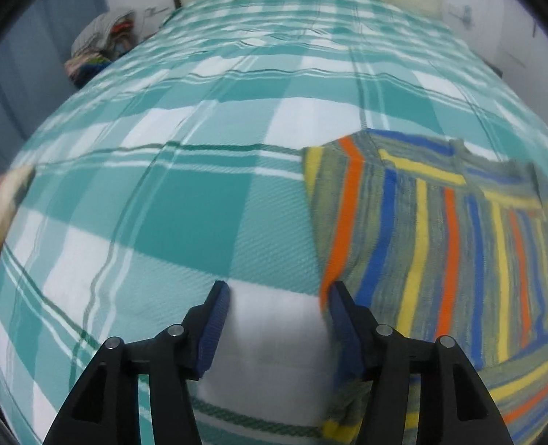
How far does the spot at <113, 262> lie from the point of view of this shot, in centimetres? Depth: 12.7 centimetres.
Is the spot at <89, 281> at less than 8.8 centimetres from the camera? No.
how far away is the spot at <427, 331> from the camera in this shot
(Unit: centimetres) Estimated at 8.6 centimetres.
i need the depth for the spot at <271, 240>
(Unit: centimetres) Estimated at 12.5 centimetres.
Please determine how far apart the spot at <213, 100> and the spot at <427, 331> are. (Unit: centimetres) Around 27.3 centimetres, point to point.
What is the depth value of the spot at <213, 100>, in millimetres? 216 millimetres or so.
